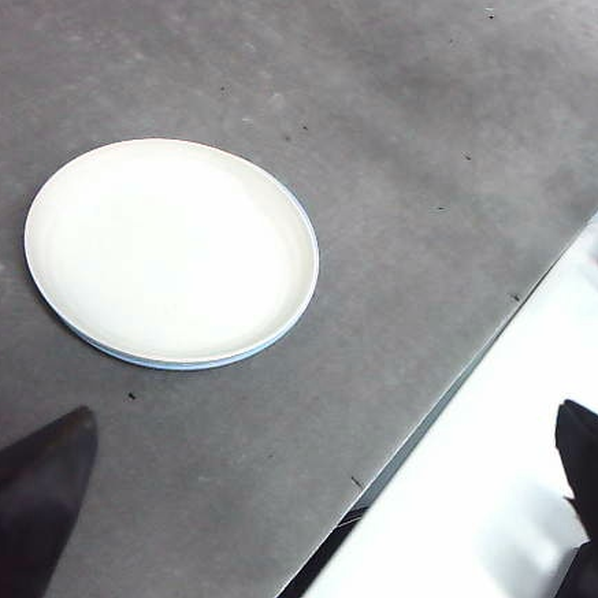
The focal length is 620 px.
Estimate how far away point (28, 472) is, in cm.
9.8
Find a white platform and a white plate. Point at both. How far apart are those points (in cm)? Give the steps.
White platform: at (475, 520), depth ≈ 41.7 cm
White plate: at (174, 253), depth ≈ 47.5 cm
Offset across the image ≈ 28.1 cm
Depth offset = 47.5 - 41.7 = 5.8 cm
Straight-line distance = √(offset across the image² + depth offset²) = √(28.1² + 5.8²) = 28.7 cm
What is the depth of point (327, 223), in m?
0.531
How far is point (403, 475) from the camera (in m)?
0.425
